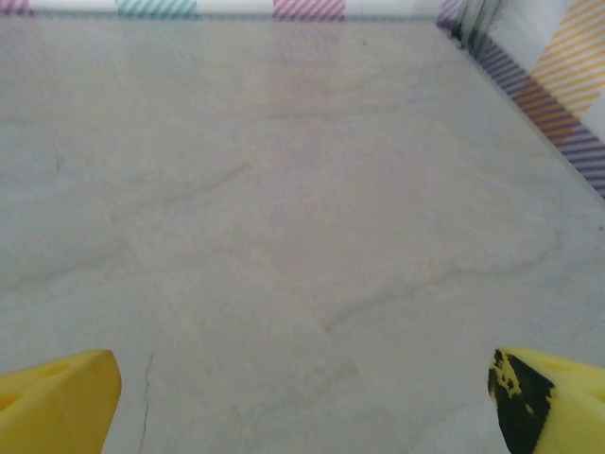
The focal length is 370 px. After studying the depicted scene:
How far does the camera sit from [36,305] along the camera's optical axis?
179 millimetres

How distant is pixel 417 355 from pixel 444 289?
4.4 centimetres

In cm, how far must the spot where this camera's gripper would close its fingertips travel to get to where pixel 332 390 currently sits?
8.1

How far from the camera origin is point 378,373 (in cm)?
17.0

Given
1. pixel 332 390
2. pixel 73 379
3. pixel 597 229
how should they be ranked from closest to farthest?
pixel 73 379 < pixel 332 390 < pixel 597 229

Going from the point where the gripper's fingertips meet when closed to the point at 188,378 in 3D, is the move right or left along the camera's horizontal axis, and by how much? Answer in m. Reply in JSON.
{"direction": "left", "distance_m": 0.050}

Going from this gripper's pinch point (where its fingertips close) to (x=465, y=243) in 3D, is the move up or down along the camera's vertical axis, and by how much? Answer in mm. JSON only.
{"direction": "up", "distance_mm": 26}

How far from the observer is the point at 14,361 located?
16.1 centimetres

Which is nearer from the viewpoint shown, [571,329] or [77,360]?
[77,360]

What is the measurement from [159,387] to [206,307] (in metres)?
0.041

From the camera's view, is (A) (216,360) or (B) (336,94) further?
(B) (336,94)

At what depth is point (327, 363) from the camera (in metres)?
0.171

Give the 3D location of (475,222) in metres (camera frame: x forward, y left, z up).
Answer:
(0.237, -0.114, 0.004)

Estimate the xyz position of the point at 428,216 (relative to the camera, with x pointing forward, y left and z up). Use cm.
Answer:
(23.8, -8.4, 0.8)

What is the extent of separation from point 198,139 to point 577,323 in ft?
0.851

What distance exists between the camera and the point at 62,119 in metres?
0.274

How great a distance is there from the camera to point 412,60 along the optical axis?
381 mm

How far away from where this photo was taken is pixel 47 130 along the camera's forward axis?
265 mm

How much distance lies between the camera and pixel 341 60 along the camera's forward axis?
36.8cm

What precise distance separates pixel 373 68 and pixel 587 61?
19.7cm

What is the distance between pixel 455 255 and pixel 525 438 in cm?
14.7

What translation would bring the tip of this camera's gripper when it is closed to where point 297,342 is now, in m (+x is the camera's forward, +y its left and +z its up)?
(0.084, 0.002, -0.019)

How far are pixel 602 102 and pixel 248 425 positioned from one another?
0.398m

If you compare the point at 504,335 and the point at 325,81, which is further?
the point at 325,81

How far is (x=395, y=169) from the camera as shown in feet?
0.867

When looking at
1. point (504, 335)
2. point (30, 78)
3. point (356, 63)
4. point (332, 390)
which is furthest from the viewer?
point (356, 63)

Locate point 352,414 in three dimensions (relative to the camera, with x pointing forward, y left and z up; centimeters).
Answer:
(15.8, -2.3, -8.0)
